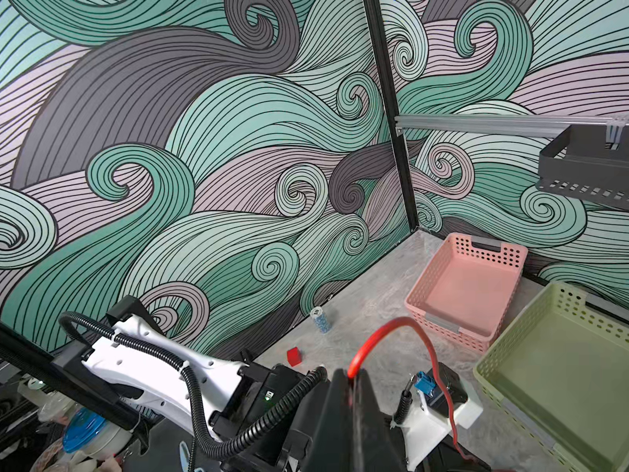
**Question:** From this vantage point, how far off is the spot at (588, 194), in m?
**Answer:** 0.342 m

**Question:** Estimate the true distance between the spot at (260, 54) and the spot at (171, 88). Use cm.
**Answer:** 20.4 cm

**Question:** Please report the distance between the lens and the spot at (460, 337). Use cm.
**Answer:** 56.3 cm

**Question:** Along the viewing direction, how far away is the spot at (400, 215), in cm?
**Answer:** 99.3 cm

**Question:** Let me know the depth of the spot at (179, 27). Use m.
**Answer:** 0.555 m

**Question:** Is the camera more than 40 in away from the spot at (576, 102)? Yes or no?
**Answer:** No

